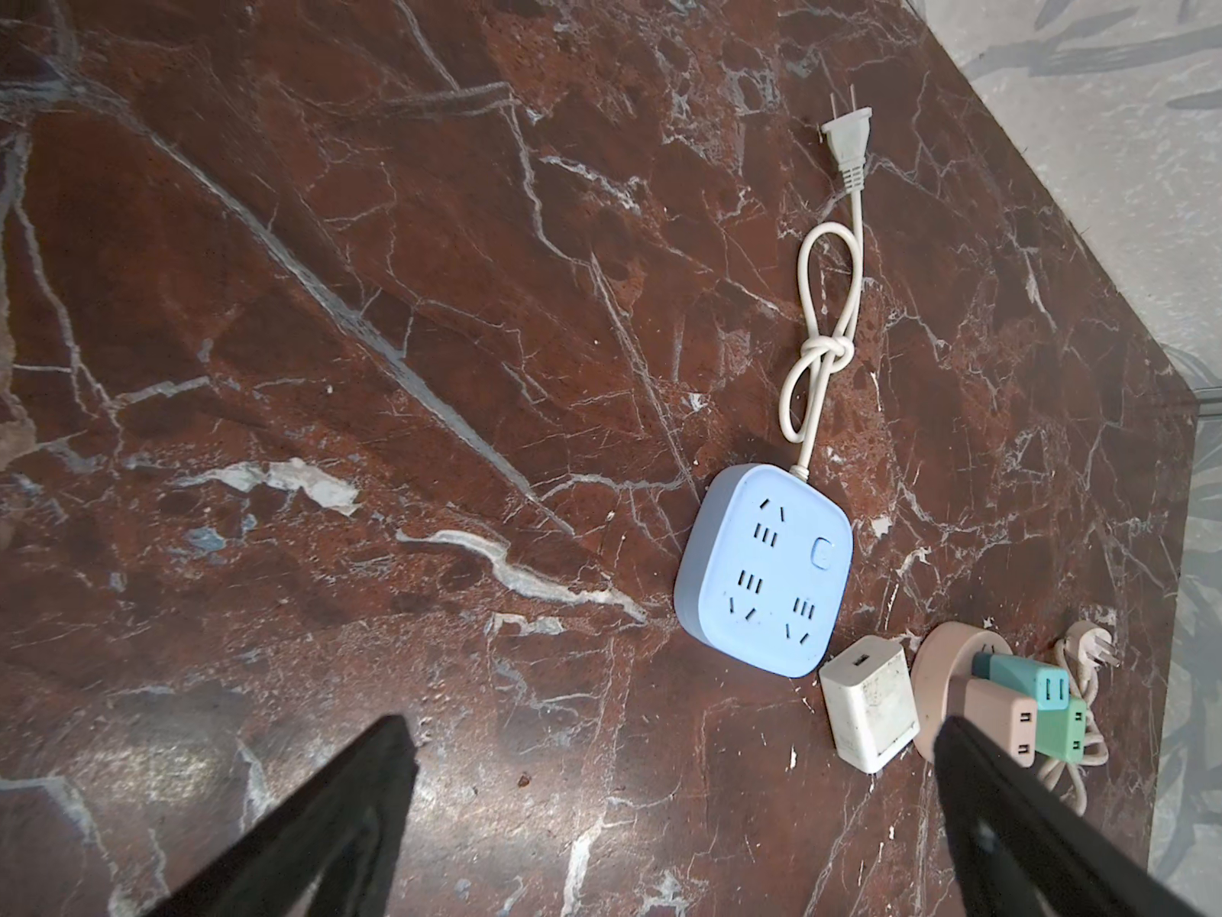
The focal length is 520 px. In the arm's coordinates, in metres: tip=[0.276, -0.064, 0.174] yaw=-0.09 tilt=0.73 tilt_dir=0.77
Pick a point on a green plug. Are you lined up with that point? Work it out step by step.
Green plug: pixel (1058, 724)
Spot straight below the gripper: (490, 599)
Error right in the image ~ 0.369 m
Error up in the image ~ -0.106 m
Image right, in the arm's axes = (cos(yaw), sin(yaw)) = (cos(-0.09), sin(-0.09)) = (0.996, -0.090)
Image up, in the arm's axes = (-sin(yaw), cos(yaw)) = (0.090, 0.996)
Move = error right * image right + error up * image up = 0.369 * (0.996, -0.090) + (-0.106) * (0.090, 0.996) = (0.358, -0.139) m
New position = tip + move = (0.276, -0.064) + (0.358, -0.139) = (0.634, -0.203) m
Length of the move = sqrt(0.358**2 + (-0.139)**2) = 0.384 m
Lined up (within 0.02 m)? 0.384 >= 0.02, so no
